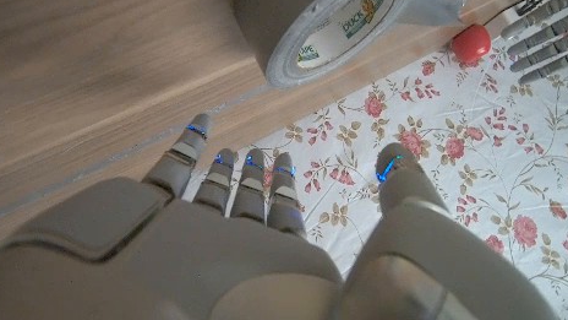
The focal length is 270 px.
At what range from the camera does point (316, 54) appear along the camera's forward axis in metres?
0.243

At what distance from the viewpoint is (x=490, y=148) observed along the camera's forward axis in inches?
27.26

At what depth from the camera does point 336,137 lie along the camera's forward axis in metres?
0.649

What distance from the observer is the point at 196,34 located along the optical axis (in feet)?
0.658

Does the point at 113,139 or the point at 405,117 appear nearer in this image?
the point at 113,139

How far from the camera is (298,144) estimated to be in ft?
2.080

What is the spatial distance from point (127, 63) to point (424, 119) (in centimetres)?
67.2

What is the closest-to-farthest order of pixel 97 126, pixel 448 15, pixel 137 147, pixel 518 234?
pixel 97 126
pixel 137 147
pixel 448 15
pixel 518 234

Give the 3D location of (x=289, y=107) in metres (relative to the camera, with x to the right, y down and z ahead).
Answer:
(0.009, -0.089, 0.497)

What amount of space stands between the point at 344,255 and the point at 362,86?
36.7 centimetres

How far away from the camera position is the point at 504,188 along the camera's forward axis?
0.677 m

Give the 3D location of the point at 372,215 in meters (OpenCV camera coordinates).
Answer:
(0.197, 0.114, 0.629)

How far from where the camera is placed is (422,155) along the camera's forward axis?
0.669 meters

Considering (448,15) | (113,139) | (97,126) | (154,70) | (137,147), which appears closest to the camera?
(154,70)

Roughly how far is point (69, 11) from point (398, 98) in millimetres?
681

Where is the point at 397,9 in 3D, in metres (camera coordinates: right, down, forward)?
(0.084, -0.104, 0.209)

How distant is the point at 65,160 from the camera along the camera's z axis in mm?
255

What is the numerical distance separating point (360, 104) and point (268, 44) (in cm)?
53.4

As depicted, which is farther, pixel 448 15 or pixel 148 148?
pixel 448 15

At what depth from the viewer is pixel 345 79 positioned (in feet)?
1.747

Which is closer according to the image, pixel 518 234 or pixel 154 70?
pixel 154 70

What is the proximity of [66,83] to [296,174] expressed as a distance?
0.486 metres

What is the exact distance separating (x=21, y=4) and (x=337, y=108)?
601 mm
